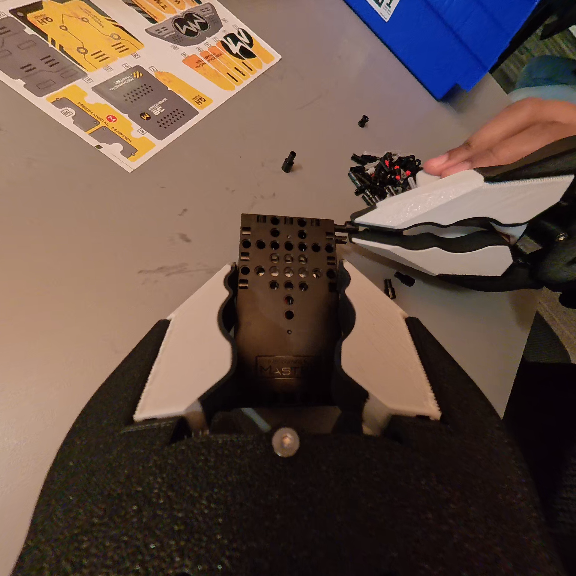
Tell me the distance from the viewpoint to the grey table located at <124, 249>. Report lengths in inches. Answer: About 5.4 inches from the camera.
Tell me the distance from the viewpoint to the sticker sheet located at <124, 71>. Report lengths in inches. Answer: About 6.6 inches from the camera.
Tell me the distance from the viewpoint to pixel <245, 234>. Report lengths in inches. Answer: About 5.4 inches from the camera.
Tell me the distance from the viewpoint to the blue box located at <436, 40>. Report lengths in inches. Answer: About 10.9 inches from the camera.
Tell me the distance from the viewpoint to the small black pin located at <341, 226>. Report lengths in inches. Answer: About 6.0 inches from the camera.
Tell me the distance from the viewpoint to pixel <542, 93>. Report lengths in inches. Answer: About 43.6 inches from the camera.
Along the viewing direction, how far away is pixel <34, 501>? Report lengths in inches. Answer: Looks like 3.8 inches.
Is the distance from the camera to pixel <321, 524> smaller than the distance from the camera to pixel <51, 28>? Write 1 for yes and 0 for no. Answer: 1
